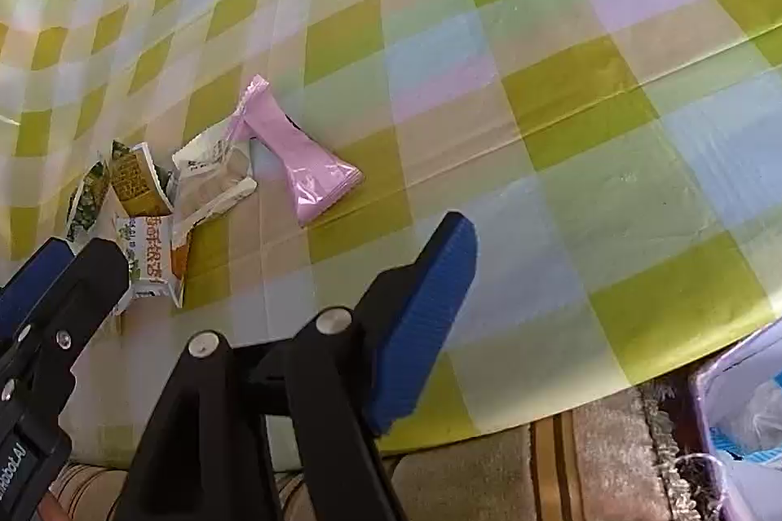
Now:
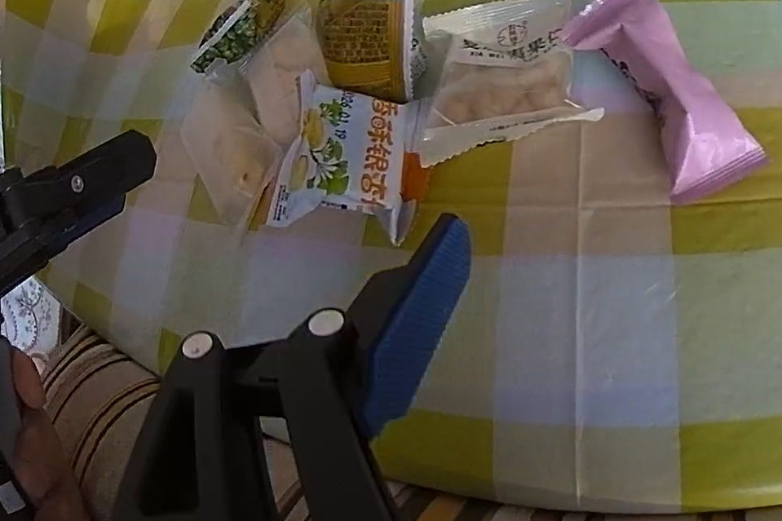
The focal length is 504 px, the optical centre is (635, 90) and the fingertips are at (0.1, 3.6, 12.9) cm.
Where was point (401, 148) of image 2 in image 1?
[167, 242]
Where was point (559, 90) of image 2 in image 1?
[237, 174]
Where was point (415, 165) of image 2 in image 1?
[173, 251]
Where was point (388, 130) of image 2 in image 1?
[157, 234]
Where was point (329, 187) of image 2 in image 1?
[132, 279]
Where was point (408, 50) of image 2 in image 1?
[155, 179]
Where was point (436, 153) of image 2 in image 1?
[178, 240]
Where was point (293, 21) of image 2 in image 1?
[109, 185]
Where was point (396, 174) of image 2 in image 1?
[167, 260]
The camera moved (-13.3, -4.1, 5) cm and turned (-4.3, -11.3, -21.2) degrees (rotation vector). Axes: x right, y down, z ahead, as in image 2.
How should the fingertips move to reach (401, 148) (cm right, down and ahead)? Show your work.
In image 1: (167, 242)
Lens distortion: too large to triangulate
Depth ≈ 16.1 cm
Right of the camera ≈ -8.1 cm
Down from the camera ≈ 2.0 cm
From the fingertips = (right, down, depth) − fingertips = (-8.1, 2.0, 16.1) − (0.1, 3.6, 12.9) = (-8.2, -1.6, 3.2) cm
Between the fingers? no
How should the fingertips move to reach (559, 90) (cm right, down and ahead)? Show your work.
In image 1: (237, 174)
Lens distortion: too large to triangulate
Depth ≈ 17.3 cm
Right of the camera = (x − centre x) × depth / focal length = (559 − 635) × 17.3 / 504 = -2.6 cm
Down from the camera = (y − centre y) × depth / focal length = (90 − 90) × 17.3 / 504 = 0.0 cm
From the fingertips = (right, down, depth) − fingertips = (-2.6, 0.0, 17.3) − (0.1, 3.6, 12.9) = (-2.7, -3.6, 4.4) cm
Between the fingers? no
